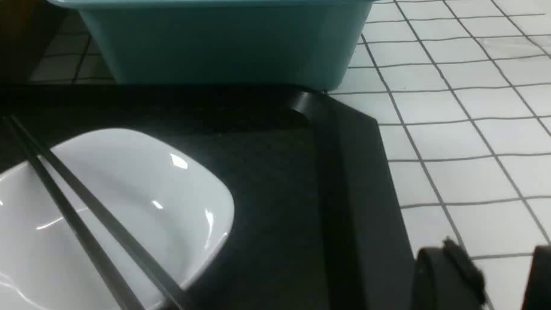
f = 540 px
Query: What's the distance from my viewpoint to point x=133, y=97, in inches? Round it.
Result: That's 16 in.
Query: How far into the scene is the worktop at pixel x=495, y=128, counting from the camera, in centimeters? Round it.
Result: It's 38 cm away.
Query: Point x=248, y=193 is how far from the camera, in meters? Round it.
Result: About 0.33 m from the camera.
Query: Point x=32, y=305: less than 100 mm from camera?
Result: no
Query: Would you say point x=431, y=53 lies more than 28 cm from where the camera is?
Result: yes
